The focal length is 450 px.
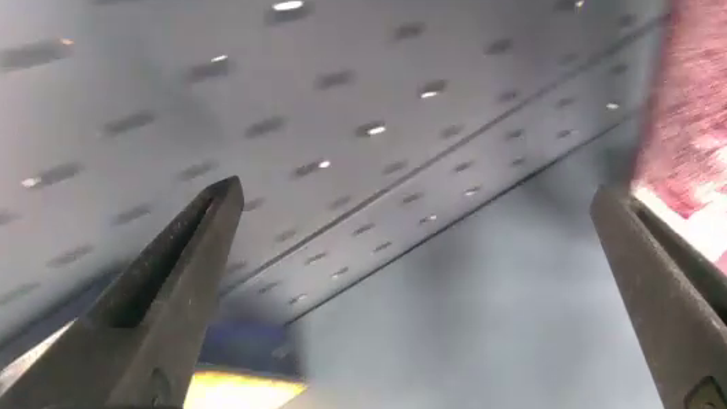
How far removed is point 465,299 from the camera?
0.206 metres

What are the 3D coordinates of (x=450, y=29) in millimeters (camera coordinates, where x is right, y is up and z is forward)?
(26, 51, 133)

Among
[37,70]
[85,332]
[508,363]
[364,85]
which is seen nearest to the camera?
[85,332]

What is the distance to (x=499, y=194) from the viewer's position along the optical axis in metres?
0.217

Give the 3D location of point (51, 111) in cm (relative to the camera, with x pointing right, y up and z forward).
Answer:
(-7.3, 2.2, 11.0)

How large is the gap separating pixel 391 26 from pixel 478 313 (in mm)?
131

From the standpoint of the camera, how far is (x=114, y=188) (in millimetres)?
133

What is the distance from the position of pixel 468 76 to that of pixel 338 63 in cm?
4.7

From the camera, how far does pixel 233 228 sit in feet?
0.405

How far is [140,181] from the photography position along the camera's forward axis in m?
0.134

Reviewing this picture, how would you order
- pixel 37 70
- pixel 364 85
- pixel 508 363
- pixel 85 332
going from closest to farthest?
pixel 85 332, pixel 37 70, pixel 364 85, pixel 508 363

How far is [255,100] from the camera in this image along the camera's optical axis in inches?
5.02

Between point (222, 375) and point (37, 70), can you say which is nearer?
point (37, 70)

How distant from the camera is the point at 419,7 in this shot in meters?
0.124

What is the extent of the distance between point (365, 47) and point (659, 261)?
9.0 cm

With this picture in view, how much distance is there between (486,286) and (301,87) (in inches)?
4.99

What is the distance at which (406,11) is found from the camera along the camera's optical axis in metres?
0.123

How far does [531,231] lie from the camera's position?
0.684 ft

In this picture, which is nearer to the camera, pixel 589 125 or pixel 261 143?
pixel 261 143

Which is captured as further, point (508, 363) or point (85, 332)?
point (508, 363)

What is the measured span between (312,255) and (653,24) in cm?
16.0

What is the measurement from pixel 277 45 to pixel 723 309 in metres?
0.114

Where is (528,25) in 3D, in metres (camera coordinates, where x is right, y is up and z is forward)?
(0.052, 0.056, 0.143)
